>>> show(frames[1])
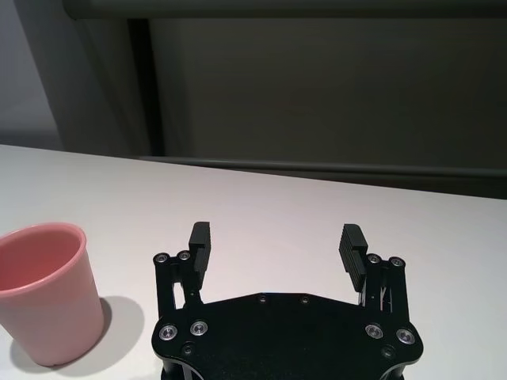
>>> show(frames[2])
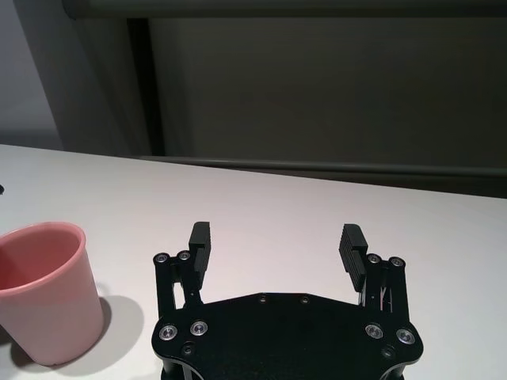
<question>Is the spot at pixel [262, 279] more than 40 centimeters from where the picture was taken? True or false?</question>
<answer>false</answer>
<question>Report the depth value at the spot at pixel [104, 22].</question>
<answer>73.2 centimeters</answer>
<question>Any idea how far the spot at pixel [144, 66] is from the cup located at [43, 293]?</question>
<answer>85.3 centimeters</answer>
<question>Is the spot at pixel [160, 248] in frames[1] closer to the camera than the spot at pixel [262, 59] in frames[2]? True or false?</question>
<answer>true</answer>
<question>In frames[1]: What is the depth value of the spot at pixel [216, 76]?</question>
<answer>86.2 centimeters</answer>
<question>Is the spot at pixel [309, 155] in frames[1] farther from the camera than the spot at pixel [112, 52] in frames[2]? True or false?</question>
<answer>true</answer>
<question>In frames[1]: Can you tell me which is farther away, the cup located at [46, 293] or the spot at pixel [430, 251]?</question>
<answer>the spot at pixel [430, 251]</answer>
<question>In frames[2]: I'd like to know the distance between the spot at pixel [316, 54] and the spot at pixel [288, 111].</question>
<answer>16.4 centimeters</answer>
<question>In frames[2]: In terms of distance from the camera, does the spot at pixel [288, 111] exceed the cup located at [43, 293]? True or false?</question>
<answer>true</answer>
